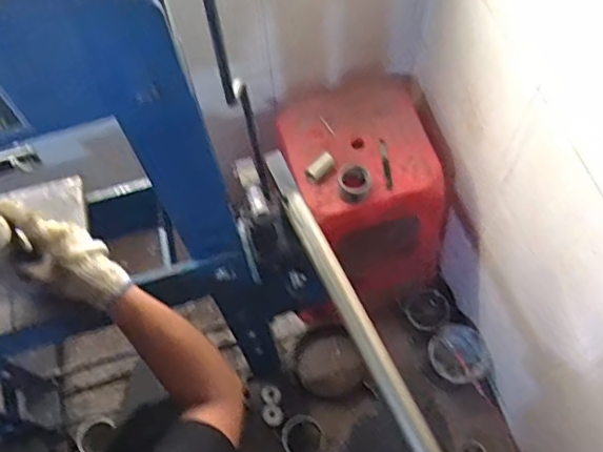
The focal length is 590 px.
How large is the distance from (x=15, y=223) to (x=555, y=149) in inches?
26.99

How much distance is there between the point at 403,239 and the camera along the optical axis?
1299 millimetres

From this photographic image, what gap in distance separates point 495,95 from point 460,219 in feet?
1.108

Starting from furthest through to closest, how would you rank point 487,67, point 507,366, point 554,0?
point 507,366
point 487,67
point 554,0

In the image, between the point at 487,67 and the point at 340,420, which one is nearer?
the point at 487,67

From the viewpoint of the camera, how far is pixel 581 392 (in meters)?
0.880

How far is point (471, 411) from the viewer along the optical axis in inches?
48.46

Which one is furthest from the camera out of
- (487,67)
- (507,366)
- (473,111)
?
(507,366)

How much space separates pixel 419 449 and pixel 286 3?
0.763 m

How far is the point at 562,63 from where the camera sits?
73.8 centimetres

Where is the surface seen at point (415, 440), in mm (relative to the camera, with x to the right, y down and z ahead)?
(127, 241, 658)

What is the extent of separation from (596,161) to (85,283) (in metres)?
0.622

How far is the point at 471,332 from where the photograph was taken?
1240 mm

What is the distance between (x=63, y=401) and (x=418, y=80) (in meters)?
1.021

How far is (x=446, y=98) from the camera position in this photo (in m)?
1.086

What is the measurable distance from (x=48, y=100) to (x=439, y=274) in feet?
2.894

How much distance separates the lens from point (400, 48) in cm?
119.3

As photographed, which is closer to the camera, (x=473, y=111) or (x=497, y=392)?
(x=473, y=111)

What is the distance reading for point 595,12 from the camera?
2.212ft

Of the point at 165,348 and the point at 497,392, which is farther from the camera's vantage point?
the point at 497,392

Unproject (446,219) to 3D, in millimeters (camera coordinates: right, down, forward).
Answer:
(299, -14, 1213)

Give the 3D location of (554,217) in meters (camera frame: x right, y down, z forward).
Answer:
(0.361, -0.013, 0.841)

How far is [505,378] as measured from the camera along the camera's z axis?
45.60 inches
